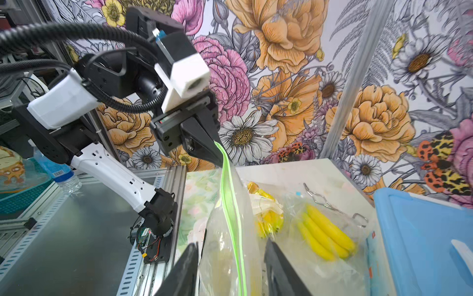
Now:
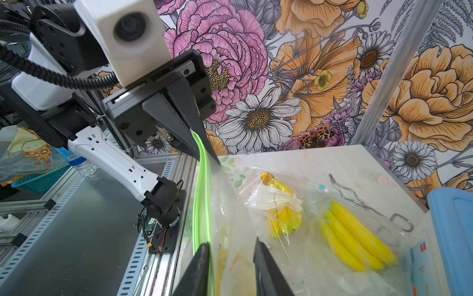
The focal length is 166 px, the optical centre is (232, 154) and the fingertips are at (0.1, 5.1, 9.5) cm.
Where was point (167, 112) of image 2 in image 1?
[199, 129]
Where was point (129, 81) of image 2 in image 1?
[169, 109]
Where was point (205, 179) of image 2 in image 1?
[230, 182]
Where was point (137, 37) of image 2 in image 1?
[193, 86]
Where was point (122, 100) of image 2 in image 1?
[166, 121]
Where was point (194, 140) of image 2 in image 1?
[219, 149]
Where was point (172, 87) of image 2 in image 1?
[200, 113]
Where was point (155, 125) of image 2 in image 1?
[185, 139]
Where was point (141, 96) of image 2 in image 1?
[180, 119]
